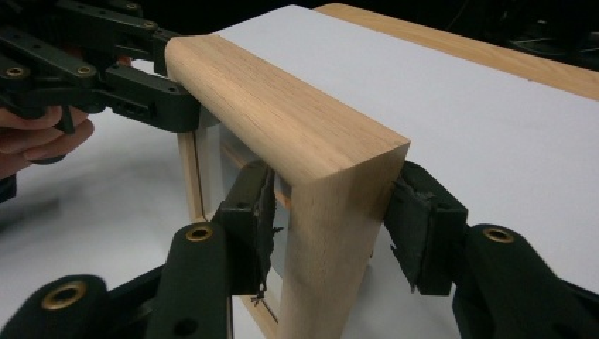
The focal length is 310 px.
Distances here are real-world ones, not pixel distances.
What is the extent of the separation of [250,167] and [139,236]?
17.0 centimetres

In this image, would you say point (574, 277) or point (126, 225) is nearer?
point (574, 277)

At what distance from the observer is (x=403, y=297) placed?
0.167m

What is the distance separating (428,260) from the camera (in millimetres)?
74

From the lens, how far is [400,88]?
1.034 ft

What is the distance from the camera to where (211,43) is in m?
0.145

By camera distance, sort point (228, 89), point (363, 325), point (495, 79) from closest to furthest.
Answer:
point (228, 89) < point (363, 325) < point (495, 79)

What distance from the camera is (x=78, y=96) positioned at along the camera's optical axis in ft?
0.427

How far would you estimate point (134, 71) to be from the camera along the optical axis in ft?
0.441

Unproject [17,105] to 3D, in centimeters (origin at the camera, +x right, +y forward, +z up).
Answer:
(-11.3, 12.3, 2.6)

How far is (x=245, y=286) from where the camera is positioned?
7.2 centimetres

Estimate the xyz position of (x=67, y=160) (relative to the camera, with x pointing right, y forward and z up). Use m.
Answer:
(-0.221, 0.290, 0.008)

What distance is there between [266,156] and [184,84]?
7.2cm

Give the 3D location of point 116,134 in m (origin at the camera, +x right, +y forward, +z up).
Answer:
(-0.186, 0.312, 0.035)

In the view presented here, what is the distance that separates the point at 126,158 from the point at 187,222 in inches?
4.33

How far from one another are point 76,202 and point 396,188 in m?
0.263

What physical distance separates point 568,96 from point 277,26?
37.6 cm

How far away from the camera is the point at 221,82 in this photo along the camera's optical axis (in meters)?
0.099

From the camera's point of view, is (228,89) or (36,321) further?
(228,89)

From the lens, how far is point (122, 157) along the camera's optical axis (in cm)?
28.3

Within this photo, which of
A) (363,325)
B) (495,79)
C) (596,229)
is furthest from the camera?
(495,79)

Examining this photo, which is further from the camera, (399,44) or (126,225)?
(399,44)
